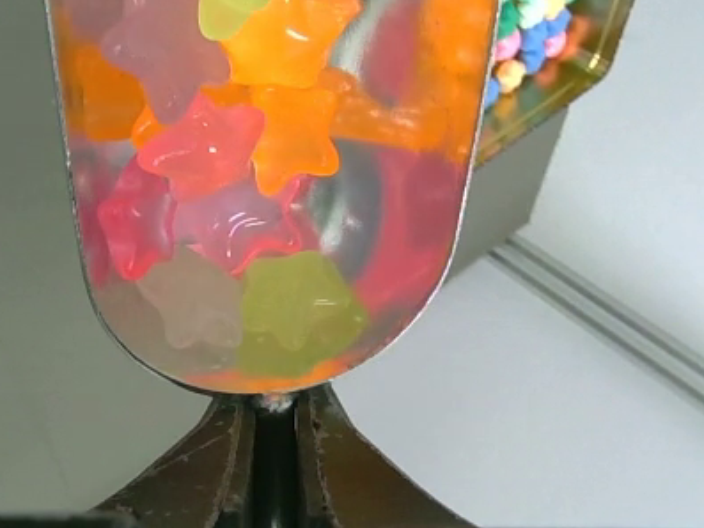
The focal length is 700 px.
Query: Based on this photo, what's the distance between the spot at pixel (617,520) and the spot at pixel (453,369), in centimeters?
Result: 18.6 centimeters
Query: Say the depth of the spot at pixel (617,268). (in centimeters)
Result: 70.5 centimeters
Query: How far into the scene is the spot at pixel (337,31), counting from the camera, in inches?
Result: 4.4 inches
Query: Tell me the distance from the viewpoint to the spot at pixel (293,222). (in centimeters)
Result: 12.2 centimeters
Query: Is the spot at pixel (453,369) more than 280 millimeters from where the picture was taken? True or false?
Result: true
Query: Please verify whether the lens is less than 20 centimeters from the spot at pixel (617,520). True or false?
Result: false
